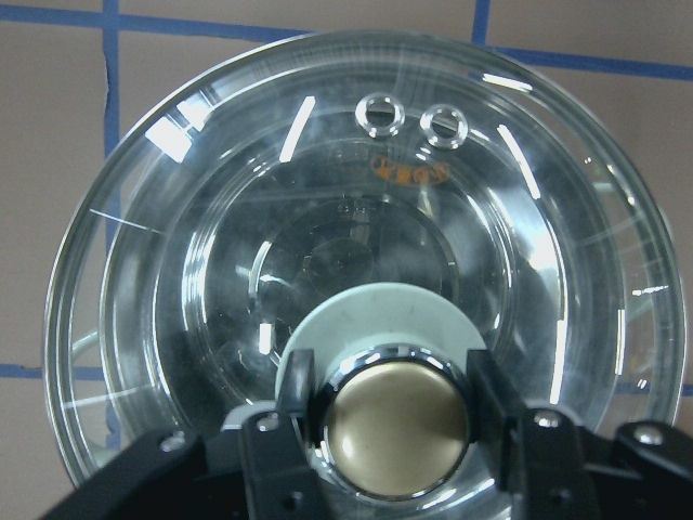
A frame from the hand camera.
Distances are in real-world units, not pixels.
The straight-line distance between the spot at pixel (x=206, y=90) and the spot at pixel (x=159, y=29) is 183 millimetres.
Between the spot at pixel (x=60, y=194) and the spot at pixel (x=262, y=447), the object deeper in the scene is the spot at pixel (x=60, y=194).
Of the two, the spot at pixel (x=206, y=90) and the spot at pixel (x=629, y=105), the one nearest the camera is the spot at pixel (x=206, y=90).
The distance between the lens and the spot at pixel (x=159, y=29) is 329 millimetres.
